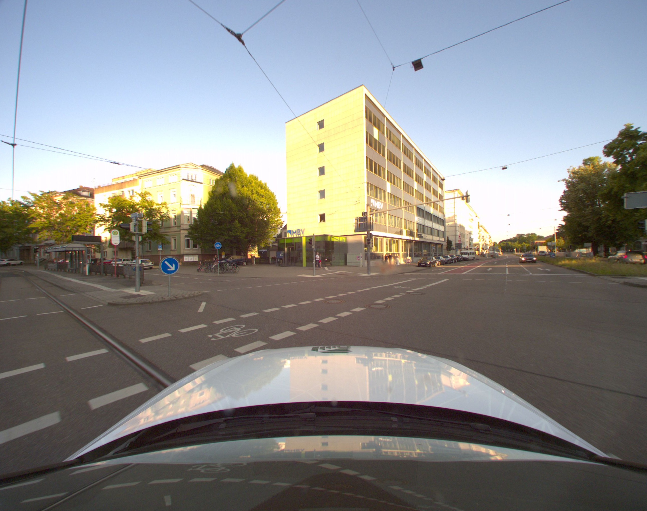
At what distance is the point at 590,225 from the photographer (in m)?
51.2

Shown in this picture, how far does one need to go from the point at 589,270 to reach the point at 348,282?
1815 centimetres

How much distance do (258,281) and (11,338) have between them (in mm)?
11370

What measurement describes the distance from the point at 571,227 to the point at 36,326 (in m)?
78.6

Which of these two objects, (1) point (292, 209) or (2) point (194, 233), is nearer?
(2) point (194, 233)

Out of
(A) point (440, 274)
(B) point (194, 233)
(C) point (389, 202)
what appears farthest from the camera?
(C) point (389, 202)

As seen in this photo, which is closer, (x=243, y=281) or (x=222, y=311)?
(x=222, y=311)

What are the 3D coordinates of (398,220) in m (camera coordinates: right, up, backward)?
(11.42, 5.33, -39.59)

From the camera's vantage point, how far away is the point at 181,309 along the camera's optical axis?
7150 millimetres

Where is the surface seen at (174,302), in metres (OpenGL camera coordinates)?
(-5.38, -1.67, -8.48)

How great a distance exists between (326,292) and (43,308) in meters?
9.56

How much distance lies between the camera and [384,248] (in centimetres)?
3627

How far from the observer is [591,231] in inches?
1778

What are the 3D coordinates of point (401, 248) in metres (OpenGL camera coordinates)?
(12.74, 1.00, -41.83)

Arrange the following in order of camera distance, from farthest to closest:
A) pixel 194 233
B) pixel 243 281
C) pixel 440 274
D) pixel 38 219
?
pixel 38 219 > pixel 194 233 > pixel 440 274 > pixel 243 281

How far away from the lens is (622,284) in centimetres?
1114

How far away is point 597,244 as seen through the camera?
51.2 meters

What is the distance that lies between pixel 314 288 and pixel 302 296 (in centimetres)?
243

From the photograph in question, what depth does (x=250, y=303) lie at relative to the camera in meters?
7.84

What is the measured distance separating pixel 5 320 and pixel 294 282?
10.8 meters

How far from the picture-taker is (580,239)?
5313 centimetres

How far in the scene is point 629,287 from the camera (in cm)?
1028

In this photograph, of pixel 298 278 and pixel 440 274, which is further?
pixel 440 274
